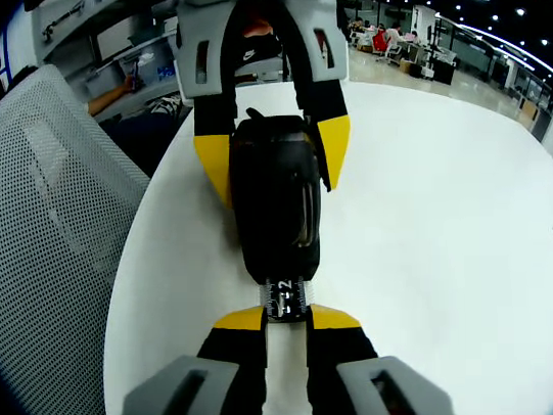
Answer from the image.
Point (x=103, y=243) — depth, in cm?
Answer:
about 17.0cm
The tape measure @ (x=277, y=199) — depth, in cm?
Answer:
about 10.2cm
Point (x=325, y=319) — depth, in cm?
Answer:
about 8.8cm
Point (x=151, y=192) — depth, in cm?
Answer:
about 20.9cm
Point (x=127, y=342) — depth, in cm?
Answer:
about 10.8cm
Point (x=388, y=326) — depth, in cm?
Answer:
about 11.0cm
